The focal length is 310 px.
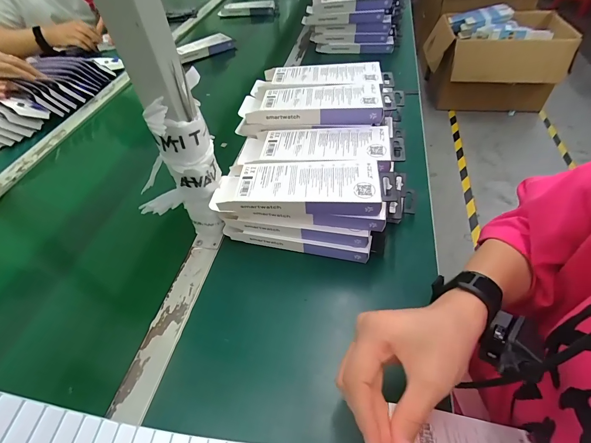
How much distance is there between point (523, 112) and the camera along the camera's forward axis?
173.1 centimetres

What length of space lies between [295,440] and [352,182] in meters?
0.274

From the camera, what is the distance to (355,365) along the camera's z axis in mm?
218

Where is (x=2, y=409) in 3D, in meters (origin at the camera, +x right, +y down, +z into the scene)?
(-0.179, 0.115, 0.191)

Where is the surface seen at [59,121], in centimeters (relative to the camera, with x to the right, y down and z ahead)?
(-54.4, -23.0, 71.7)

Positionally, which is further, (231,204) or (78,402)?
(78,402)

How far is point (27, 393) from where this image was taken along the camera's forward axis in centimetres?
63.3

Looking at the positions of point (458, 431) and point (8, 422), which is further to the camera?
point (458, 431)

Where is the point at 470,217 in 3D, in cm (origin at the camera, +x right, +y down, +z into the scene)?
(77.3, -1.6, 137.8)

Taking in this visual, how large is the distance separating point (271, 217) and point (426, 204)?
0.781 feet

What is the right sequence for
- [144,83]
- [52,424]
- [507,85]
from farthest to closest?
1. [507,85]
2. [144,83]
3. [52,424]

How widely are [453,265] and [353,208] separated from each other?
1.012 metres

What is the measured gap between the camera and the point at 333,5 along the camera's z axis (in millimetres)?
785

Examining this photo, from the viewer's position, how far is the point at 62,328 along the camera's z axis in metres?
0.701

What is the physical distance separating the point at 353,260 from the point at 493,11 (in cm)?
186.8

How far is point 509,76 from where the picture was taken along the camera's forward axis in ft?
5.174

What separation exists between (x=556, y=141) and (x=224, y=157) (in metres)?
1.688

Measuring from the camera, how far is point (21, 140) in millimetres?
664

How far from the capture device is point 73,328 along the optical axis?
0.712m

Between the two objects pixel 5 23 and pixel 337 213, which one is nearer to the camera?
pixel 337 213

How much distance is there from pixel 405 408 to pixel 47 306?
31.18 inches

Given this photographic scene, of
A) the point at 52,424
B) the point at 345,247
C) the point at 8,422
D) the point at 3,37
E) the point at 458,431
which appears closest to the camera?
the point at 8,422

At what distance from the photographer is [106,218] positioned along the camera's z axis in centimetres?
72.9
